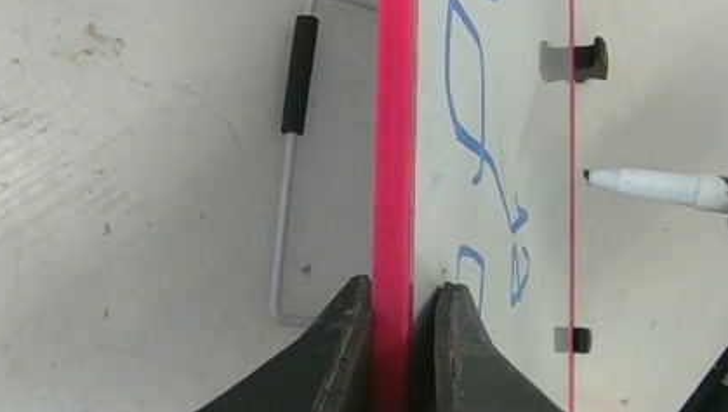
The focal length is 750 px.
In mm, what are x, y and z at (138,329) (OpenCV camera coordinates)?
(-89, 49, 308)

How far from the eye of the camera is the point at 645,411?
432mm

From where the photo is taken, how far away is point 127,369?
305 millimetres

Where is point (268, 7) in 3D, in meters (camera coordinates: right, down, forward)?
(-0.041, -0.087, 0.338)

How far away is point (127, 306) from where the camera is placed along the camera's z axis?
0.307 meters

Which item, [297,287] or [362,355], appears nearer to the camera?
[362,355]

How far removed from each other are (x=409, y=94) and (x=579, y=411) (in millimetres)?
331

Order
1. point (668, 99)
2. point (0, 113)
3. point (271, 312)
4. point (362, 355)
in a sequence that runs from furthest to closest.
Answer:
1. point (668, 99)
2. point (271, 312)
3. point (0, 113)
4. point (362, 355)

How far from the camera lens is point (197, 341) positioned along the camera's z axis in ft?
1.044

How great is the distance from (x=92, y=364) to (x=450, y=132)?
20.7 centimetres

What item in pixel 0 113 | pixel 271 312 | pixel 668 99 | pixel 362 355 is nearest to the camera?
pixel 362 355

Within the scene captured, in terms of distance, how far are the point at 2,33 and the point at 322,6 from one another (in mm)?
132

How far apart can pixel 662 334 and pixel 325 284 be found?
0.737ft

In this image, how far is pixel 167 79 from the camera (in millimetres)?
318

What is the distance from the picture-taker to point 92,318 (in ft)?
0.988

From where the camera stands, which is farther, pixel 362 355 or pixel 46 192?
pixel 46 192

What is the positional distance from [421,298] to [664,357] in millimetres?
364

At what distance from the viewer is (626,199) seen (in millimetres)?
432

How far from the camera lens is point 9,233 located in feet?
0.952

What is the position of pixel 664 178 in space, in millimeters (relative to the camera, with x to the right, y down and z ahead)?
(82, -8, 198)

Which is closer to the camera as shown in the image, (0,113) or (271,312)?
(0,113)

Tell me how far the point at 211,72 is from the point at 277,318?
0.359 ft

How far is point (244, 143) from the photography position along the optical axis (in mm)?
331
